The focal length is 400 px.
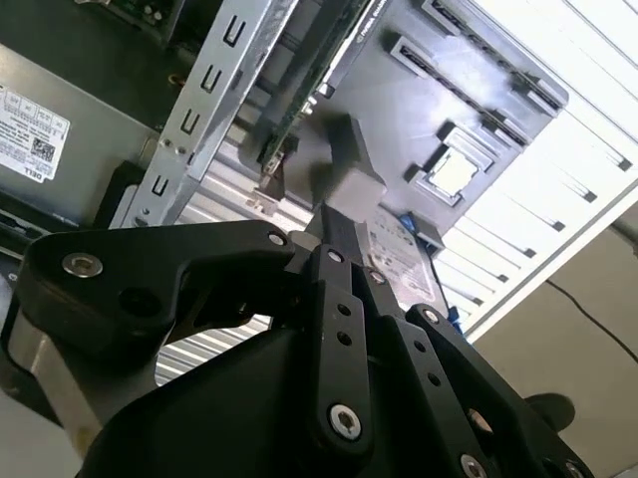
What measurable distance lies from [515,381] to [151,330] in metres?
1.990

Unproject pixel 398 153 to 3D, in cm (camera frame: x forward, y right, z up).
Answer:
(35.5, 7.2, 7.6)

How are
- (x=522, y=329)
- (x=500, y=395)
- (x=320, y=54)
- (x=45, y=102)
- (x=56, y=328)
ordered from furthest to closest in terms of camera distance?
(x=522, y=329) > (x=320, y=54) > (x=45, y=102) > (x=500, y=395) > (x=56, y=328)

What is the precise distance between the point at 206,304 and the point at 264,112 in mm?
275

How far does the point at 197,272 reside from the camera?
0.291 ft

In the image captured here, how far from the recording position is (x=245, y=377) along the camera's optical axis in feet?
0.230

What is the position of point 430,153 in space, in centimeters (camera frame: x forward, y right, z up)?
(35.5, 10.1, 7.6)

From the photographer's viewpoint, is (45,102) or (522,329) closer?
(45,102)

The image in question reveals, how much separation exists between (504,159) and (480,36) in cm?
11.0

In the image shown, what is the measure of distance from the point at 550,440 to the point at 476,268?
373 millimetres

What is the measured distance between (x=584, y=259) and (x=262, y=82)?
50.47 inches

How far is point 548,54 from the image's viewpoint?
0.320m

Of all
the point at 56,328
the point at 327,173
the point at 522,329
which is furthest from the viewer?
the point at 522,329

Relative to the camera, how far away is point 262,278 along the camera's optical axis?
0.107m

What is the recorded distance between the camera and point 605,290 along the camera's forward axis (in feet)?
4.254

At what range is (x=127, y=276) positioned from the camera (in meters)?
0.073

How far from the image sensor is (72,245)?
0.073 m

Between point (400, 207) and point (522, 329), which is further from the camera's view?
point (522, 329)

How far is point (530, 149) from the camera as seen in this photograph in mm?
363

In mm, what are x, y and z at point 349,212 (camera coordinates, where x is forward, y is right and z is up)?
(234, 18, 15)

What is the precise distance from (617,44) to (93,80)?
384mm

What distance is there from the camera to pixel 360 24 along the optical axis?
0.238 metres

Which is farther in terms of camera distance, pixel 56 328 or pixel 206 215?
pixel 206 215
